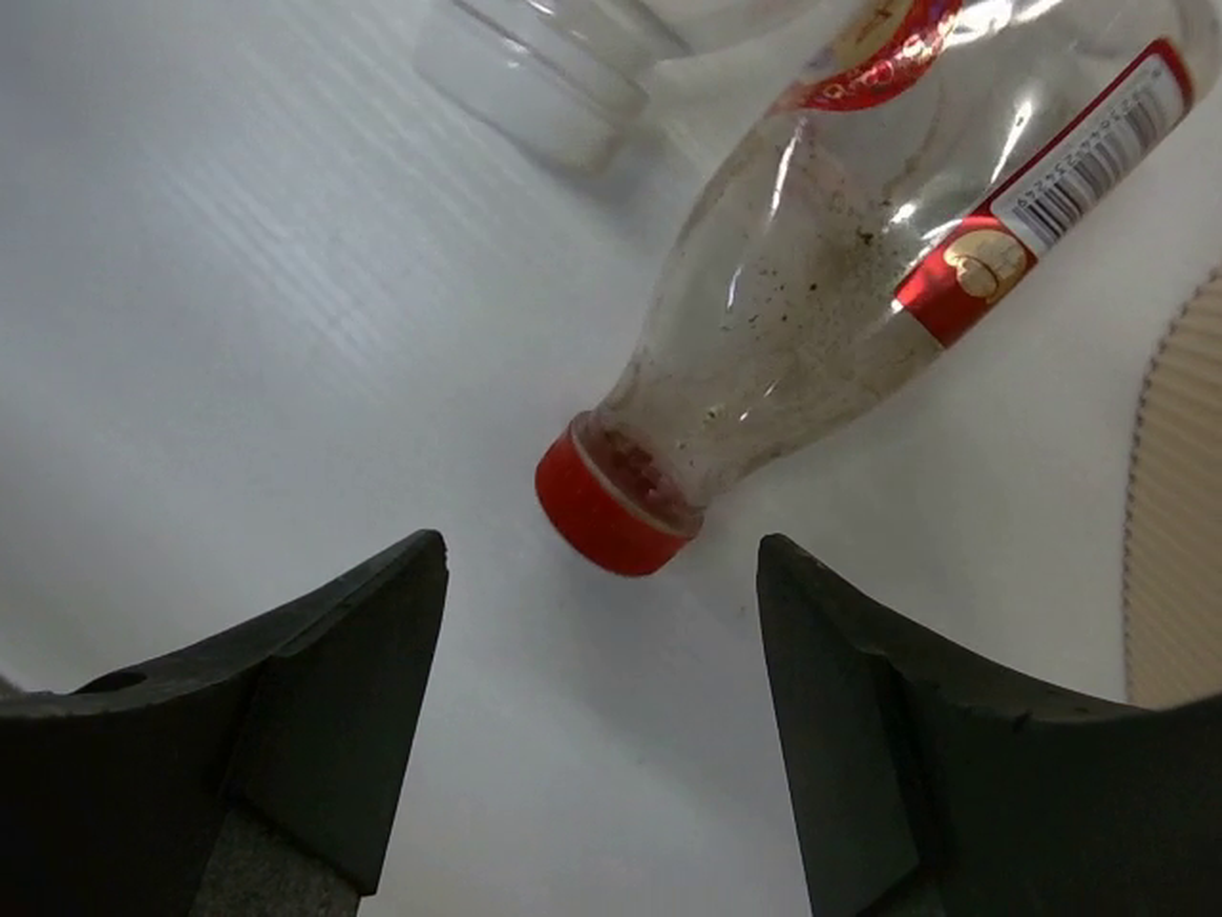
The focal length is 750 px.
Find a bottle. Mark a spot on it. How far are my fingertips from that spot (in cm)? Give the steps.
Where the fingertips would meet: at (598, 549), depth ≈ 14.9 cm
Bottle: at (957, 132), depth ≈ 12.8 cm
Ahead = object depth − fingertip depth = 12.8 − 14.9 = -2.1 cm
Right of the fingertips ≈ 6.2 cm
Down from the fingertips ≈ -7.4 cm
Distance = √(ahead² + right² + down²) = √((-2.1)² + 6.2² + (-7.4)²) = 9.9 cm
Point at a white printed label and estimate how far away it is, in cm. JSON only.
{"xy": [1058, 190], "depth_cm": 12.8}
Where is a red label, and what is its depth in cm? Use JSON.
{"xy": [995, 247], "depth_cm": 13.4}
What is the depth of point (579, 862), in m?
0.252
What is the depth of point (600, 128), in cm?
17.4
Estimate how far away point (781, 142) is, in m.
0.140
